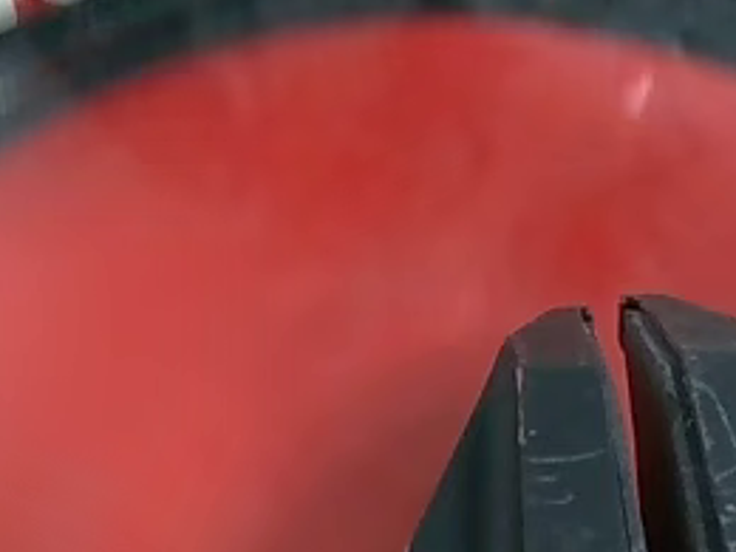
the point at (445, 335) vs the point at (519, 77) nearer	the point at (445, 335)
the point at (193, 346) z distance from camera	124 mm
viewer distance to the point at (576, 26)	154 mm
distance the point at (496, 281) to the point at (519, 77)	32 mm
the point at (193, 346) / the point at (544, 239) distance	44 mm
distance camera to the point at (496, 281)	132 mm
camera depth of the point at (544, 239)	137 mm
